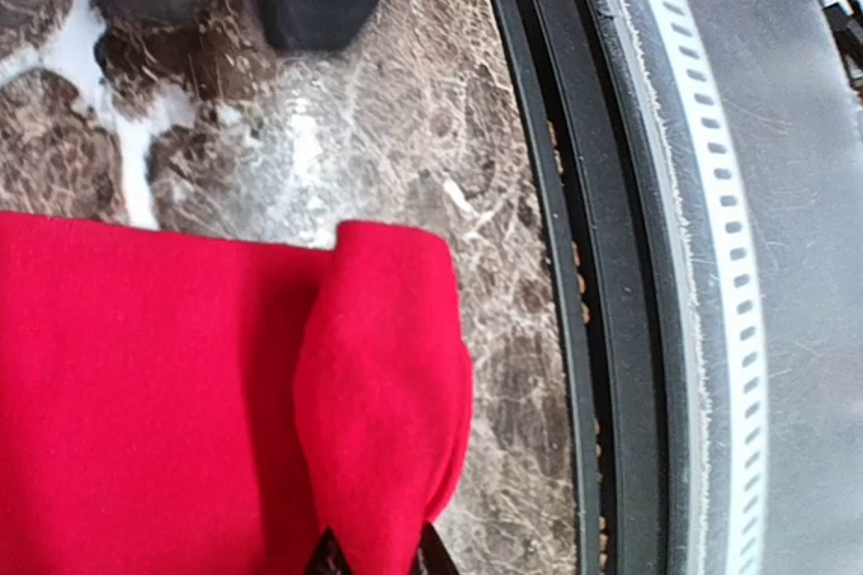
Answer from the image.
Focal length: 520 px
hand lateral shift for the small roll located at (388,418): Right by 1 millimetre
the small roll located at (388,418) above/below tool axis (wrist cam): Up by 32 millimetres
